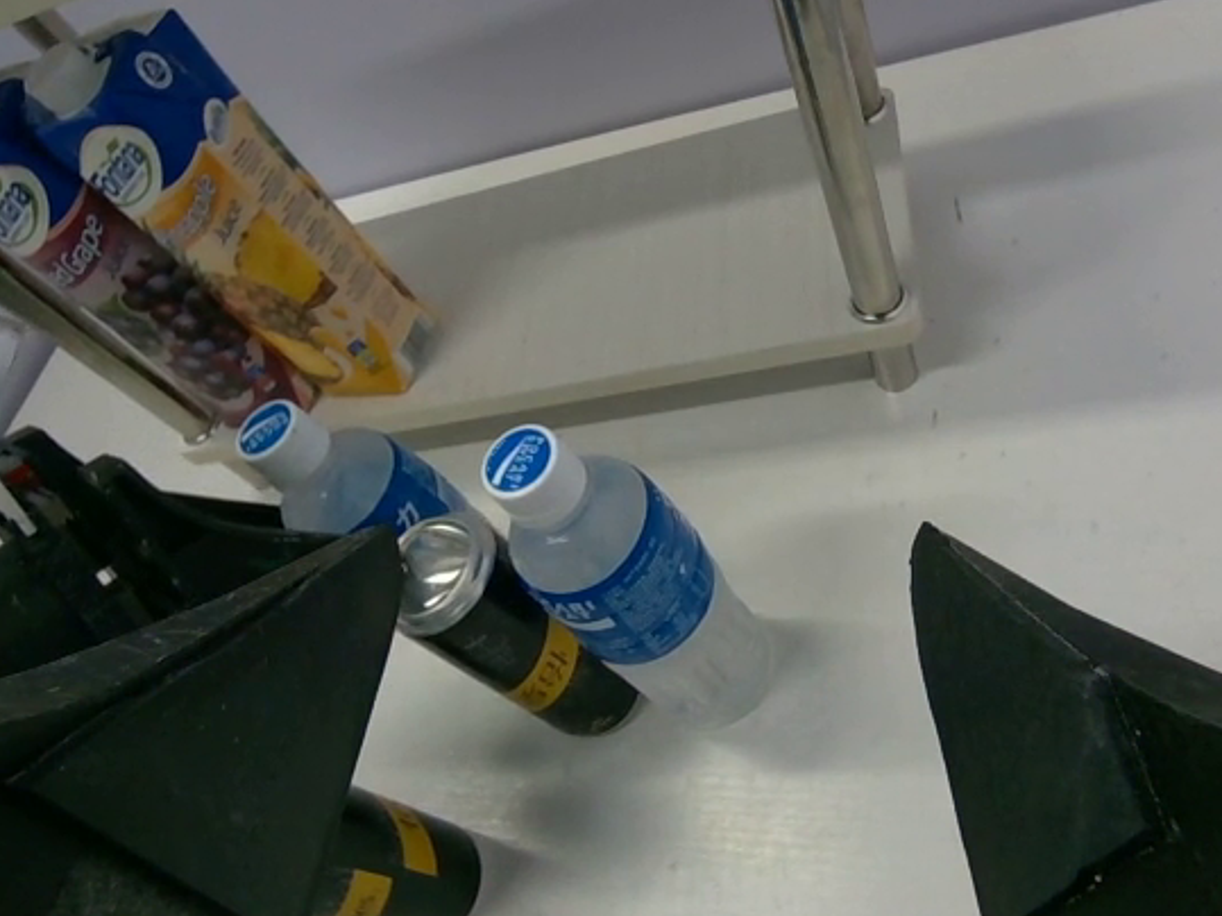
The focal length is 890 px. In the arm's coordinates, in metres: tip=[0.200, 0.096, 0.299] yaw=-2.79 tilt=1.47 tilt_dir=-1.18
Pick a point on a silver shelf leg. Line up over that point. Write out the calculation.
Silver shelf leg: pixel (817, 14)
Going straight down, the gripper lands at: (914, 848)
Offset right in the picture ≈ 0.031 m, ignoring height (the point only appears left of the landing spot because of the viewpoint)
Offset up in the picture ≈ 0.248 m
Picture right, in the arm's axes = (cos(yaw), sin(yaw)) = (cos(-2.79), sin(-2.79)) = (-0.939, -0.344)
Picture up, in the arm's axes = (-sin(yaw), cos(yaw)) = (0.344, -0.939)
Move = offset right * picture right + offset up * picture up = 0.031 * (-0.939, -0.344) + 0.248 * (0.344, -0.939) = (0.056, -0.244) m
Goal = tip + move = (0.200, 0.096) + (0.056, -0.244) = (0.256, -0.148) m
Distance to move = sqrt(0.056^2 + (-0.244)^2) = 0.250 m
Already lined up (within 0.02 m)? 0.250 >= 0.02, so no
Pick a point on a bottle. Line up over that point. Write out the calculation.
Bottle: pixel (611, 558)
Going straight down, the gripper lands at: (914, 848)
Offset right in the picture ≈ -0.073 m
Offset up in the picture ≈ 0.075 m
Picture right, in the arm's axes = (cos(yaw), sin(yaw)) = (cos(-2.79), sin(-2.79)) = (-0.939, -0.344)
Picture up, in the arm's axes = (-sin(yaw), cos(yaw)) = (0.344, -0.939)
Move = offset right * picture right + offset up * picture up = -0.073 * (-0.939, -0.344) + 0.075 * (0.344, -0.939) = (0.094, -0.045) m
Goal = tip + move = (0.200, 0.096) + (0.094, -0.045) = (0.294, 0.051) m
Distance to move = sqrt(0.094^2 + (-0.045)^2) = 0.104 m
Already lined up (within 0.02 m)? 0.104 >= 0.02, so no
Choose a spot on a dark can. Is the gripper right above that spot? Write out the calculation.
Dark can: pixel (470, 611)
Going straight down, the gripper lands at: (914, 848)
Offset right in the picture ≈ -0.141 m
Offset up in the picture ≈ 0.071 m
Picture right, in the arm's axes = (cos(yaw), sin(yaw)) = (cos(-2.79), sin(-2.79)) = (-0.939, -0.344)
Picture up, in the arm's axes = (-sin(yaw), cos(yaw)) = (0.344, -0.939)
Move = offset right * picture right + offset up * picture up = -0.141 * (-0.939, -0.344) + 0.071 * (0.344, -0.939) = (0.157, -0.018) m
Goal = tip + move = (0.200, 0.096) + (0.157, -0.018) = (0.357, 0.078) m
Distance to move = sqrt(0.157^2 + (-0.018)^2) = 0.158 m
Lined up (within 0.02 m)? 0.158 >= 0.02, so no
